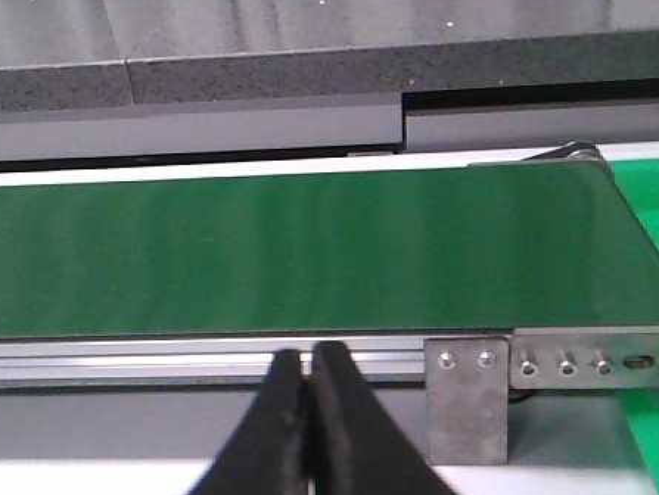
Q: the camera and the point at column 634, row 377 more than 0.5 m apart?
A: no
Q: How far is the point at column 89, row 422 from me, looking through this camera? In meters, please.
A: 0.364 m
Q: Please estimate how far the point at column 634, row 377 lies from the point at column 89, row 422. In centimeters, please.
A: 25.1 cm
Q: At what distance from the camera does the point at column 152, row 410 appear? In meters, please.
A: 0.368 m
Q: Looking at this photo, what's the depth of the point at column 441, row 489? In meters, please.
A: 0.076 m
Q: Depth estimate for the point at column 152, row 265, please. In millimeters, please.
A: 351 mm
